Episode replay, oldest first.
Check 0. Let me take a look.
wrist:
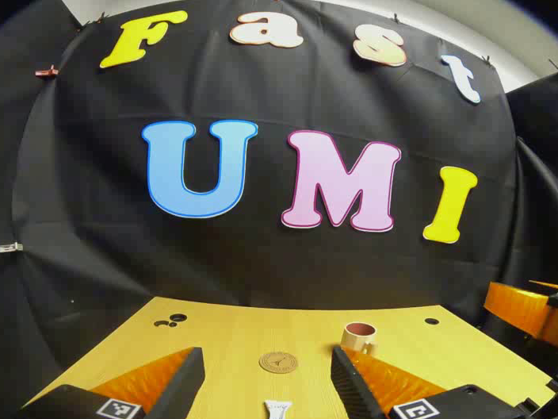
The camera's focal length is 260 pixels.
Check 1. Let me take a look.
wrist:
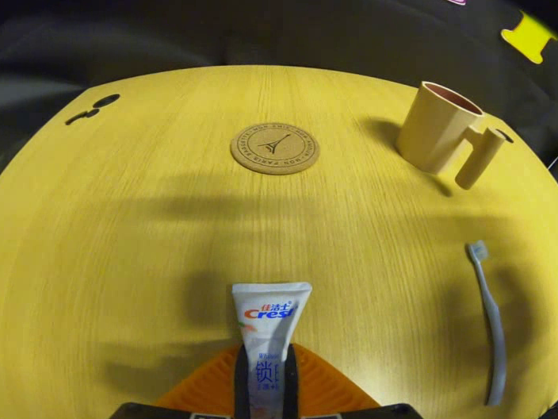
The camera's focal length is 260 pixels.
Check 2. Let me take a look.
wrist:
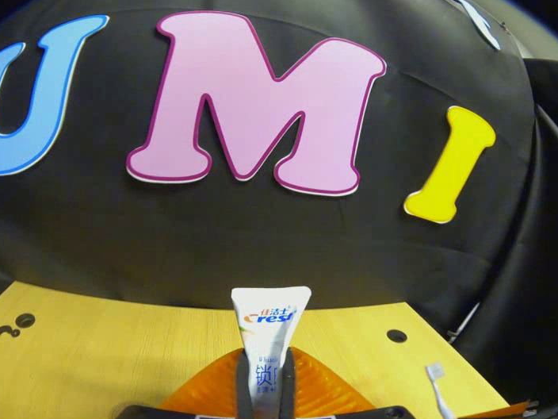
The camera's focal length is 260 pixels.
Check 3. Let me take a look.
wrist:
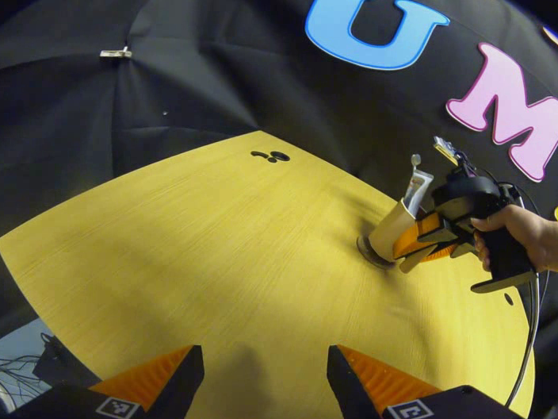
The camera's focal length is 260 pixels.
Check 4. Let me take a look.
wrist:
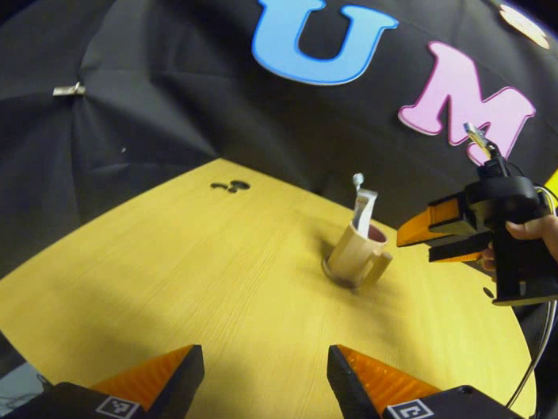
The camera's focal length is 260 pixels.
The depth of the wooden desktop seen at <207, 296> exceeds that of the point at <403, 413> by 0.26 metres.
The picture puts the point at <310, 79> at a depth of 0.55 metres.
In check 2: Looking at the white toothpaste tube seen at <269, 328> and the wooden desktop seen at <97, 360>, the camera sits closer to the white toothpaste tube.
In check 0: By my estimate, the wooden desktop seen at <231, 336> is 0.58 metres from the camera.
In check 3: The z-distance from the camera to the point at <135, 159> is 0.68 metres.
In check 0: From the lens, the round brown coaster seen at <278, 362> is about 0.48 metres away.
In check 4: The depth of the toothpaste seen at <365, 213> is 0.42 metres.
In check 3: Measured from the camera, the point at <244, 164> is 0.56 metres away.
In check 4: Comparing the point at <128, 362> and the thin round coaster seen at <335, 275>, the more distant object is the thin round coaster seen at <335, 275>.
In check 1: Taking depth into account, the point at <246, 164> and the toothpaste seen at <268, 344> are 0.18 metres apart.
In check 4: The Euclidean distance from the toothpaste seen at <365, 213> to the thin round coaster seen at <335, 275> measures 0.14 metres.
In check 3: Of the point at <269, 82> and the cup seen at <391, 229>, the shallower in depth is the cup seen at <391, 229>.
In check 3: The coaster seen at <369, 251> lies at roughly 0.42 metres from the camera.
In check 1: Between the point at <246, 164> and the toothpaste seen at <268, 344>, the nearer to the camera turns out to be the toothpaste seen at <268, 344>.
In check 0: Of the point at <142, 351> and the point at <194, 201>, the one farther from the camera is the point at <194, 201>.
